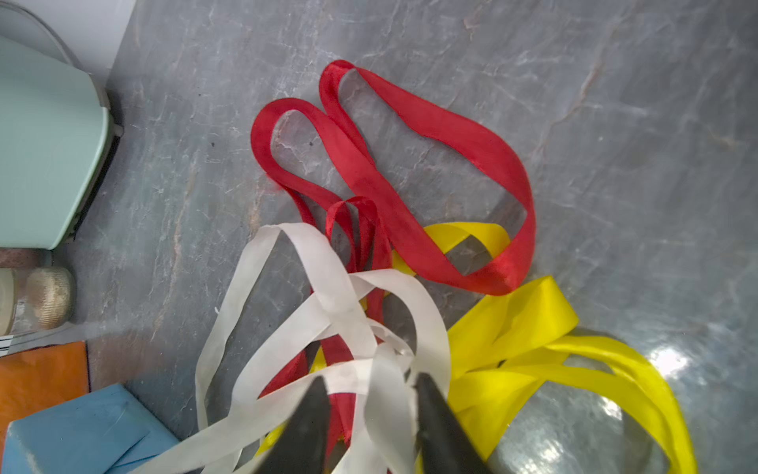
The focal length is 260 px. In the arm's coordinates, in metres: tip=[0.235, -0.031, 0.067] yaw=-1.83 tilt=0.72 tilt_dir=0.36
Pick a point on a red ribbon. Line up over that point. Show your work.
Red ribbon: pixel (427, 121)
Spot straight below the gripper: (421, 344)
Gap right in the image: about 0.007 m
Gap up in the image: about 0.118 m
Image right, in the arm's axes = (cos(yaw), sin(yaw)) = (cos(-1.83), sin(-1.83)) = (-0.256, -0.967)
Image up, in the arm's axes = (-sin(yaw), cos(yaw)) = (0.967, -0.256)
Move = gap right * image right + gap up * image up = 0.007 * (-0.256, -0.967) + 0.118 * (0.967, -0.256) = (0.112, -0.037) m
Goal = tip + move = (0.235, -0.031) + (0.112, -0.037) = (0.347, -0.068) m
Length of the move = sqrt(0.112^2 + (-0.037)^2) = 0.118 m
Already lined up (within 0.02 m)? 0.118 >= 0.02, so no
